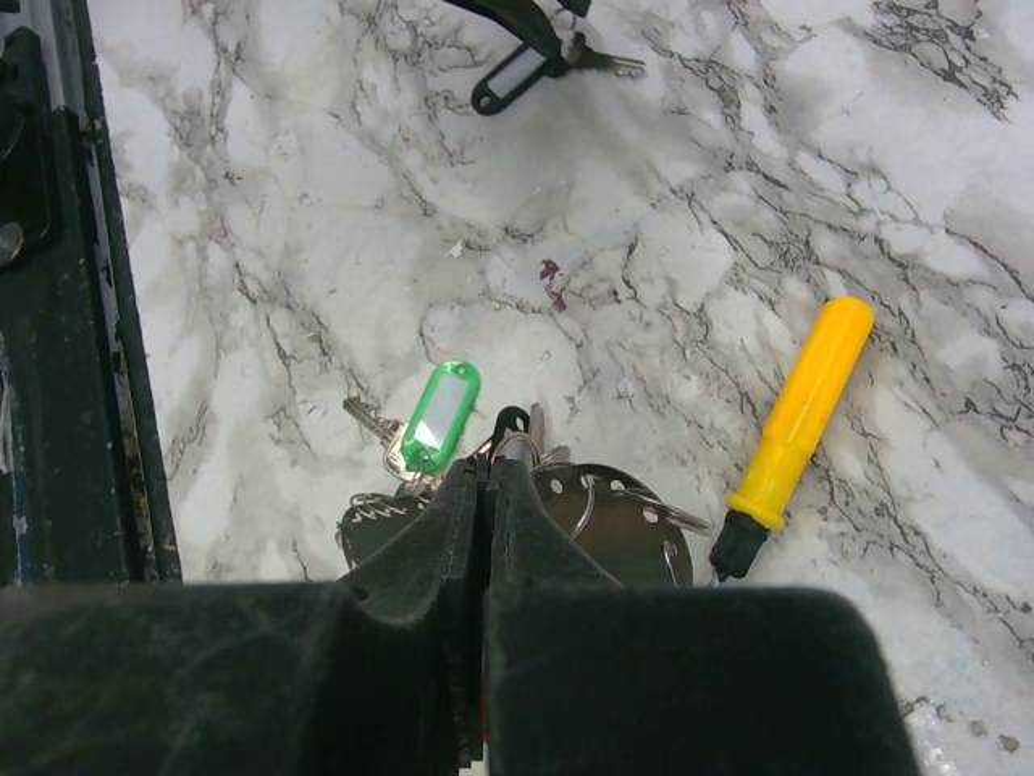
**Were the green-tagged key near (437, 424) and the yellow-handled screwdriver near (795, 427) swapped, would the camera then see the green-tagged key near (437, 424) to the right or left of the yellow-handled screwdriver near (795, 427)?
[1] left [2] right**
[2]

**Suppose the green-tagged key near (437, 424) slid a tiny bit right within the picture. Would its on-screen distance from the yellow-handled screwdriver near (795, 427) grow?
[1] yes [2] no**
[2]

